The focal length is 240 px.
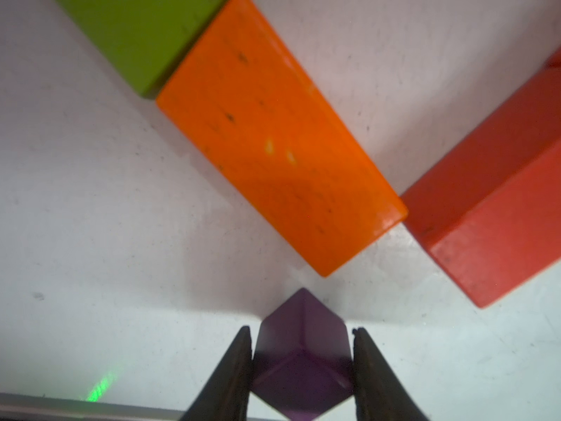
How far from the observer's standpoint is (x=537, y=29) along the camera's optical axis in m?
0.063

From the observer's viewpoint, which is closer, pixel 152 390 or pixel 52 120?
pixel 52 120

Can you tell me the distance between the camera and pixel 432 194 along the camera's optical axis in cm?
7.1

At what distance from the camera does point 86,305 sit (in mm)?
121

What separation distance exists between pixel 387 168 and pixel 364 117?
1.9 cm

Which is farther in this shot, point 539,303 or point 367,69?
point 539,303

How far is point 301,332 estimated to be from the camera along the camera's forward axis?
0.084 metres

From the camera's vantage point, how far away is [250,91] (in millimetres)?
51

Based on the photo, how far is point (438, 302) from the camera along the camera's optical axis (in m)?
0.101

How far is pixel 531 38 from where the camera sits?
0.064 m

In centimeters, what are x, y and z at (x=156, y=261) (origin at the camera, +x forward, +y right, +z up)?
(10.8, -5.3, -2.1)

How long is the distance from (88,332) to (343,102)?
15.7 centimetres

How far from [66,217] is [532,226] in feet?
0.525

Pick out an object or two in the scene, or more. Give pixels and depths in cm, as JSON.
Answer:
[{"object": "purple cube", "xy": [302, 360], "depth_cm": 8.0}, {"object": "red brick", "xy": [525, 189], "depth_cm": 5.4}, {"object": "orange brick", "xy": [281, 145], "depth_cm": 5.4}]

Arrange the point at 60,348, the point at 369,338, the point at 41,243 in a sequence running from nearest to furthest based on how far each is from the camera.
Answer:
1. the point at 369,338
2. the point at 41,243
3. the point at 60,348

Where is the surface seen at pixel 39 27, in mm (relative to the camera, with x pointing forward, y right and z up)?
(79, -75, 53)

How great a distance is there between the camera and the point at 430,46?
6.8 cm

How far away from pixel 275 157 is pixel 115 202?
0.255 feet
